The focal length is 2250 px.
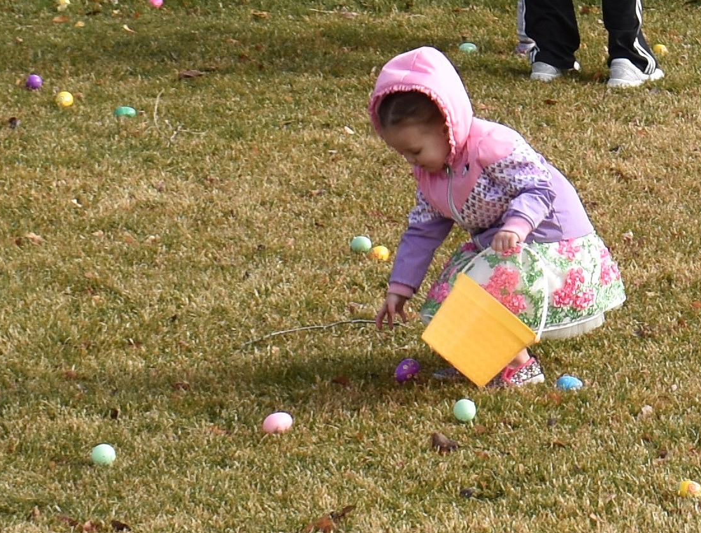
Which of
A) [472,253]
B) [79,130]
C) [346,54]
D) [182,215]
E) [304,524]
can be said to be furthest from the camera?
[346,54]

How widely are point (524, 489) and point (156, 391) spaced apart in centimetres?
182

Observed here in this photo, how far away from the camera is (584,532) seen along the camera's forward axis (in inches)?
234

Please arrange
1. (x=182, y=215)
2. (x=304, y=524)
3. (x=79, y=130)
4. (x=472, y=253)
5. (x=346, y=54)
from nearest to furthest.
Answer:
(x=304, y=524), (x=472, y=253), (x=182, y=215), (x=79, y=130), (x=346, y=54)

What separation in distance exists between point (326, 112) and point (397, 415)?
5.97m

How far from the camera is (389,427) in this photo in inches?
284

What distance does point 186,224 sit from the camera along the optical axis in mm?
10585

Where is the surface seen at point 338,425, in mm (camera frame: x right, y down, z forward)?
(-40, 515, 7288)

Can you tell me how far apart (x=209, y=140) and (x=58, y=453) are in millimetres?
5534

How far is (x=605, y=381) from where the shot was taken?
301 inches

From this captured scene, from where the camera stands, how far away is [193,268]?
32.0 ft

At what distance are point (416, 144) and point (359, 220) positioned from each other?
11.4 ft

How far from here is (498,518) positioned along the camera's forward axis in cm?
617

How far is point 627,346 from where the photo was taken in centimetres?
812

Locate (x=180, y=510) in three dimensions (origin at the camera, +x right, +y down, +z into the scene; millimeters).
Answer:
(-488, 699, 6455)

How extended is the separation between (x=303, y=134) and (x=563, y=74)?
2.13m

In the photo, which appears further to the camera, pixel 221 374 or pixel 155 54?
pixel 155 54

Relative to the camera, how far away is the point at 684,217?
10.3m

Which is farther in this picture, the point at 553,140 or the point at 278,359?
the point at 553,140

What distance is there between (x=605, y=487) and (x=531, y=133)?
615 cm

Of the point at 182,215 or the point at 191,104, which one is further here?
the point at 191,104

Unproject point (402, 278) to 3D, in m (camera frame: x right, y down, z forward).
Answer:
(0.18, 0.04, 7.78)

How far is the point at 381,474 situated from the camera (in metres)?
6.74
